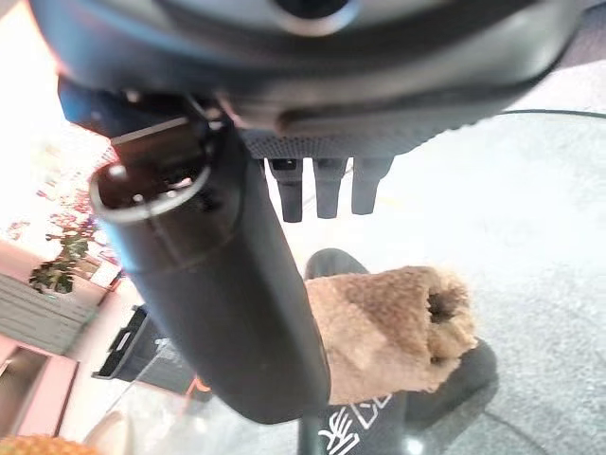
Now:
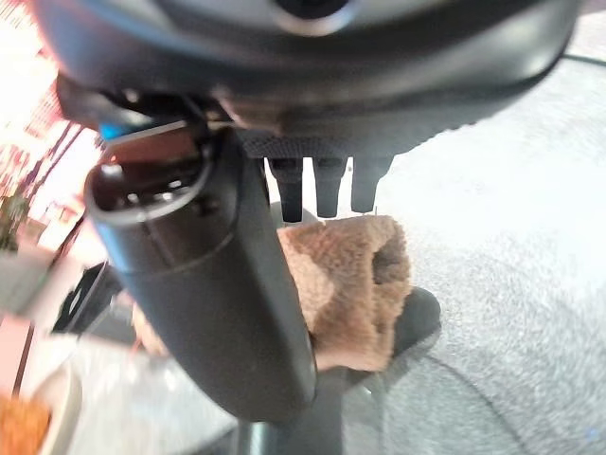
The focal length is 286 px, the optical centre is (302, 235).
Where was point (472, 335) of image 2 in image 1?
[534, 389]
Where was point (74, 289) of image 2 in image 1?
[124, 327]
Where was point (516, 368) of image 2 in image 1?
[589, 427]
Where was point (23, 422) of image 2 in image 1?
out of view
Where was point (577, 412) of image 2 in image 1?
out of view
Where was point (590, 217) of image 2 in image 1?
out of view
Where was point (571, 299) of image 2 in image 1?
out of view
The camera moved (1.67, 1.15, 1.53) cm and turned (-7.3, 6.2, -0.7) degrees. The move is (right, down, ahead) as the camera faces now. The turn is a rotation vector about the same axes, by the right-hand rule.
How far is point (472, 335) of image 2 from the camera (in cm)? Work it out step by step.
In image 1: (534, 389)
Lens distortion: small
With the camera's turn undone = (534, 389) rotated by (7.3, -6.2, 0.7) degrees = (475, 338)
Shift in x = 475 - 472 = 3 px, too small to triangulate
Estimated depth ≈ 46.5 cm
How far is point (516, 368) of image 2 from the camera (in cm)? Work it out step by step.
In image 1: (589, 427)
Lens distortion: too large to triangulate
Estimated depth ≈ 41.0 cm
